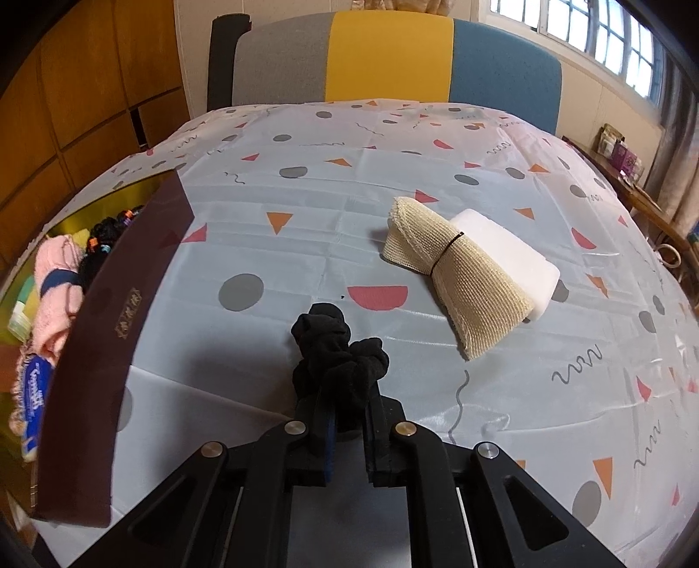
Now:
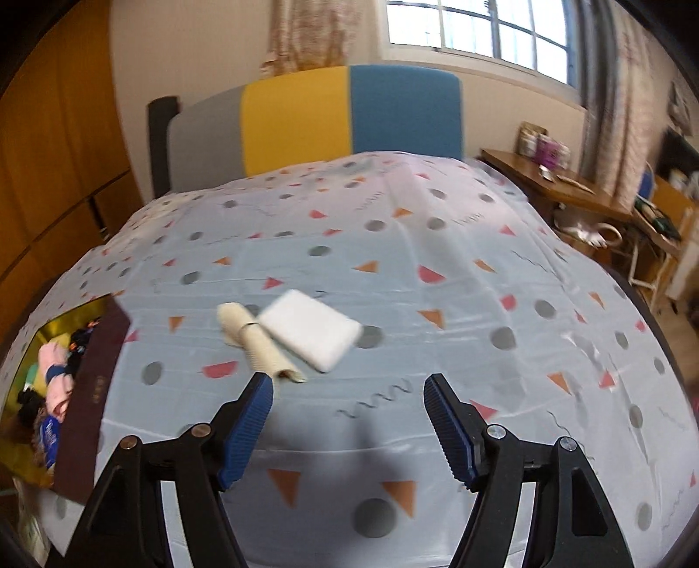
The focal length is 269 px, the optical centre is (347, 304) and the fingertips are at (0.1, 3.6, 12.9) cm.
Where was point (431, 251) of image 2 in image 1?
[578, 216]
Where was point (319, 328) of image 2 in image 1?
[526, 264]
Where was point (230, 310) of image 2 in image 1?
[418, 210]
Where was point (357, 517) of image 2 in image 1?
[575, 506]
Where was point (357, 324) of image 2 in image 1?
[556, 269]
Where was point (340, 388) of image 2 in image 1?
[547, 343]
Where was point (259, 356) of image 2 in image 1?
[489, 283]
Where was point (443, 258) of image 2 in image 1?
[591, 226]
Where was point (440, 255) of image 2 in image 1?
[587, 223]
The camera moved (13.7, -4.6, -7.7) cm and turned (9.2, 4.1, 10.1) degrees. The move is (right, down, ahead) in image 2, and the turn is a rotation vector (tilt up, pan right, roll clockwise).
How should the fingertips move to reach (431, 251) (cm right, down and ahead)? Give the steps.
In image 1: (578, 216)
Lens distortion: too large to triangulate
Depth ≈ 34.2 cm
Right of the camera ≈ 11.2 cm
Down from the camera ≈ -7.1 cm
From the fingertips = (right, down, depth) - fingertips = (11.2, -7.1, 34.2) - (0.1, 3.6, 12.9) = (11.1, -10.7, 21.3) cm
Between the fingers? no
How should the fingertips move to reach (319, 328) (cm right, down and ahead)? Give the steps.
In image 1: (526, 264)
Lens distortion: too large to triangulate
Depth ≈ 25.0 cm
Right of the camera = (x - centre x) · depth / focal length = (319 - 347) · 25.0 / 269 = -2.6 cm
Down from the camera = (y - centre y) · depth / focal length = (328 - 304) · 25.0 / 269 = 2.2 cm
From the fingertips = (right, down, depth) - fingertips = (-2.6, 2.2, 25.0) - (0.1, 3.6, 12.9) = (-2.7, -1.4, 12.1) cm
Between the fingers? no
